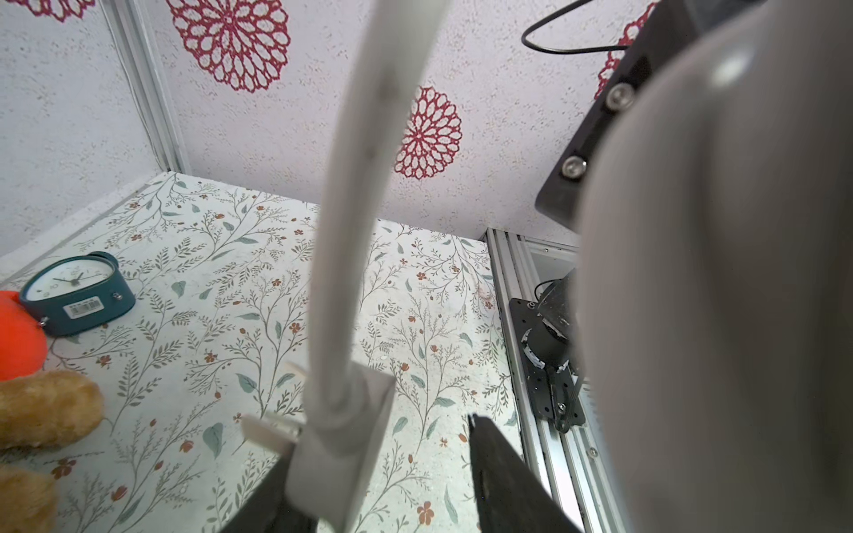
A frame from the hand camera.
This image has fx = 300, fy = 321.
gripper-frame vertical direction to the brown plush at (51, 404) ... down
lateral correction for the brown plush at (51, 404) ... left
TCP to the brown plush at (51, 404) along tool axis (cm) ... 13
